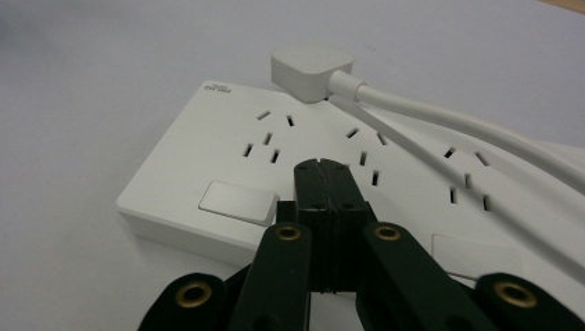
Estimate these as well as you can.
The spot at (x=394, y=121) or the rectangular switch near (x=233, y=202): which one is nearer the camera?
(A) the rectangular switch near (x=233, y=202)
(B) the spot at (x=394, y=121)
A
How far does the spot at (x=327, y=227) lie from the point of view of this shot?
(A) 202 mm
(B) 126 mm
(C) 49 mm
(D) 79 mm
D
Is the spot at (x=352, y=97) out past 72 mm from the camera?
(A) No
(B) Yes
B
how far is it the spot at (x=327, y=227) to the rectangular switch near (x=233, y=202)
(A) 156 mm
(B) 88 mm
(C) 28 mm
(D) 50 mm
D
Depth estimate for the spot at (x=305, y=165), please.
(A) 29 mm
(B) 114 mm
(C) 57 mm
B
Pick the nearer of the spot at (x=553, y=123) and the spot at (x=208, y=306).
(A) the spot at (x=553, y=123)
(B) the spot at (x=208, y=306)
B
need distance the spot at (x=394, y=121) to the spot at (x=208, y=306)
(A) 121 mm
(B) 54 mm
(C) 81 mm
A
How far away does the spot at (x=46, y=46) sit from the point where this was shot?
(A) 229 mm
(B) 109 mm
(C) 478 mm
A
